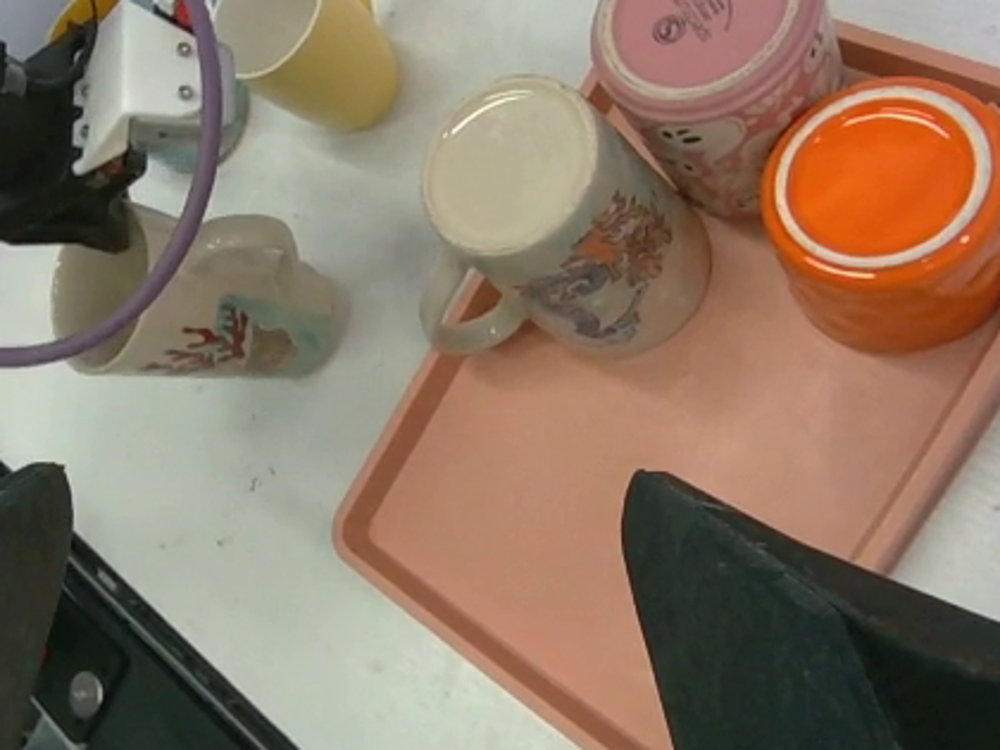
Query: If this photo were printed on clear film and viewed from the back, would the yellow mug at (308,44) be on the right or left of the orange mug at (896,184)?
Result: right
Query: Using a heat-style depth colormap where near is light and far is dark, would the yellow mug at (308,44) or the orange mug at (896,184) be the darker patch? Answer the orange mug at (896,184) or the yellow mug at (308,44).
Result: the yellow mug
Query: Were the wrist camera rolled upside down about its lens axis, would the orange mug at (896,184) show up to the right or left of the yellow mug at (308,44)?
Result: left
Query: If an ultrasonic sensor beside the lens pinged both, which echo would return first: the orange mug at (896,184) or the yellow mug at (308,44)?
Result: the orange mug
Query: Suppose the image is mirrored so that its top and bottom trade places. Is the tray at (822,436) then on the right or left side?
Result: right
